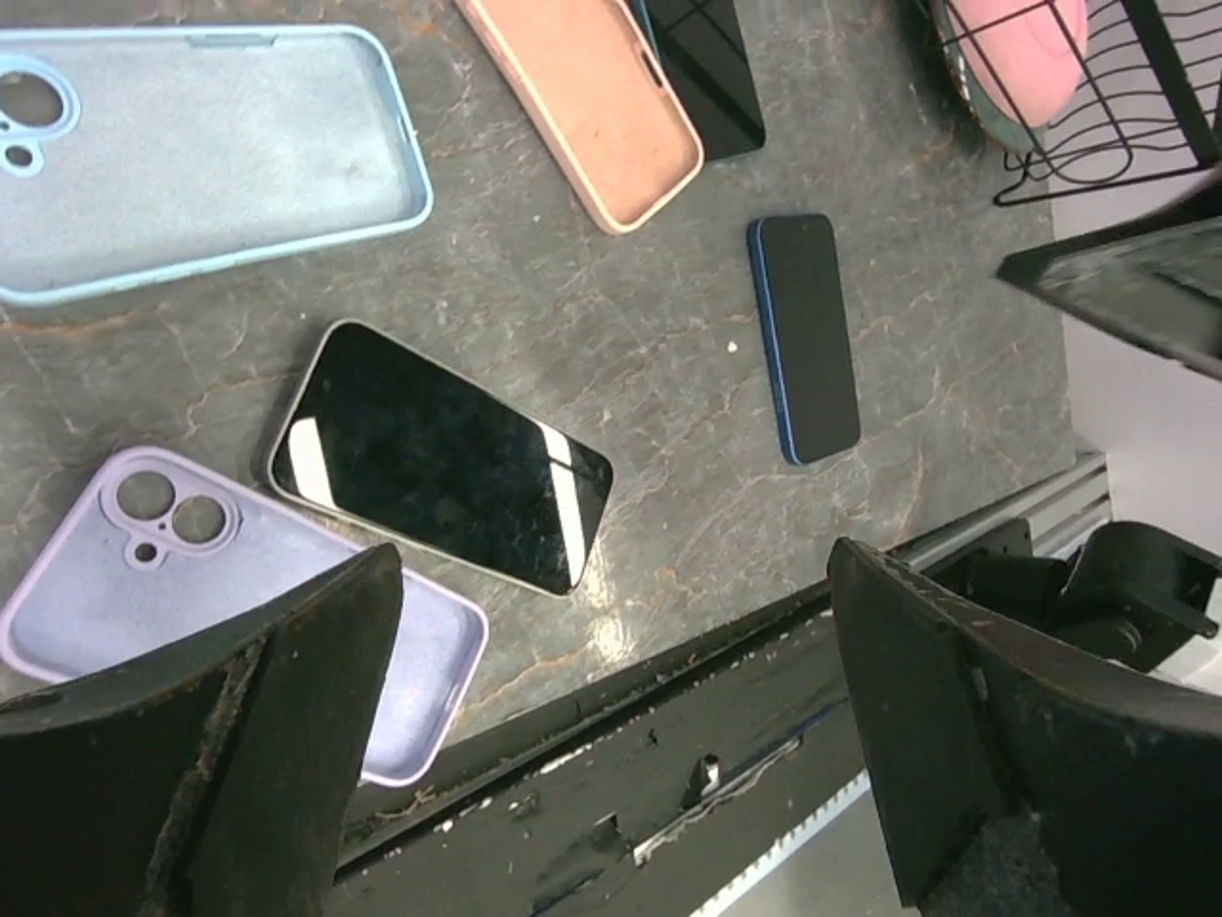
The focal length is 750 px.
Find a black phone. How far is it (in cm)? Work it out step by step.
Position in the image: (392, 444)
Edge pixels: (412, 540), (483, 390)
Apparent size = √((483 - 412)² + (540 - 390)²) = 166 px
Actual size ≈ 6.8 cm
Distance from the camera = focal length × actual size / apparent size = 750 × 6.8 / 166 = 30.7 cm
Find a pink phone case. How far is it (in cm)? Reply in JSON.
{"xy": [575, 58], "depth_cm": 35.3}
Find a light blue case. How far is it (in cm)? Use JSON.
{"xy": [193, 151], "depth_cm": 25.5}
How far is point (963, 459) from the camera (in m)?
0.584
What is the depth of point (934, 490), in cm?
55.6
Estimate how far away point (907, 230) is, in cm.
53.9
